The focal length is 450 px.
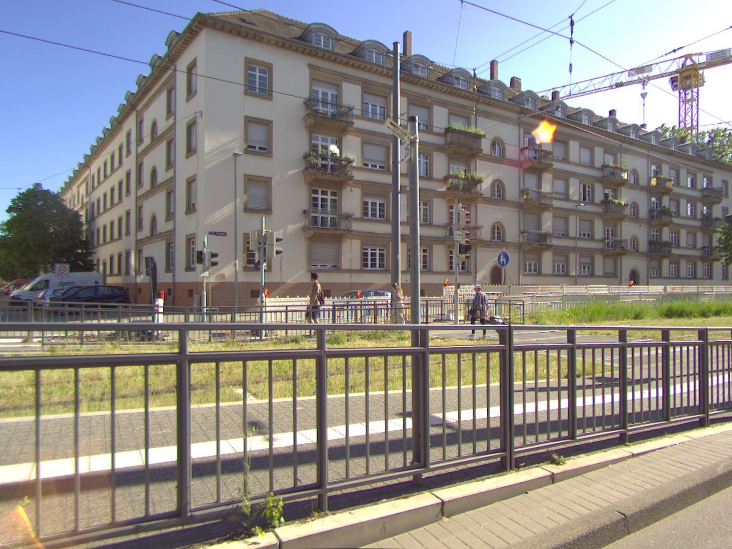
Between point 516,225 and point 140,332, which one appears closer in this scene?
point 140,332

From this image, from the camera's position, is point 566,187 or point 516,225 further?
point 566,187

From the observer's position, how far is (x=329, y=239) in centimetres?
2797

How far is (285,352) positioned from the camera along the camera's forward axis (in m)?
9.76

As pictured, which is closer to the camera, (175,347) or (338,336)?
(175,347)

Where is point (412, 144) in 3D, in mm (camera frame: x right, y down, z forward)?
(283, -765, 2771)

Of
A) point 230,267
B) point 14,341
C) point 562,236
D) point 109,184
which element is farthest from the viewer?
point 109,184

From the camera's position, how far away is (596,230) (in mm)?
41907

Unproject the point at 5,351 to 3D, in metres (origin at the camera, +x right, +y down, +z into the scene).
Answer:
(-6.92, 1.42, 8.47)

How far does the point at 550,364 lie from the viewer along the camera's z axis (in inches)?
299

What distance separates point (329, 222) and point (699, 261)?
4693cm

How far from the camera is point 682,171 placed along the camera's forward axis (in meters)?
50.6

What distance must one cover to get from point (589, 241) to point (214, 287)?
33.5m

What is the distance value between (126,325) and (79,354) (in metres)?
2.92

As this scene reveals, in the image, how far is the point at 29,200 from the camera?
46289 mm

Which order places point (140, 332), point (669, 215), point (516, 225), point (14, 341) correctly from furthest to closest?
point (669, 215), point (516, 225), point (140, 332), point (14, 341)

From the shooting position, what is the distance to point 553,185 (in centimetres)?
3913

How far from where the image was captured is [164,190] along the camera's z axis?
28832mm

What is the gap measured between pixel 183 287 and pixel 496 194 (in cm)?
2392

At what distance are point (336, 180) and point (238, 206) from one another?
6413mm

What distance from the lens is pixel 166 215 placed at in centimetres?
2823

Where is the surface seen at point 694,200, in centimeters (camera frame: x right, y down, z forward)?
(3691, -798, 5155)

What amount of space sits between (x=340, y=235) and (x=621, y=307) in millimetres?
15583
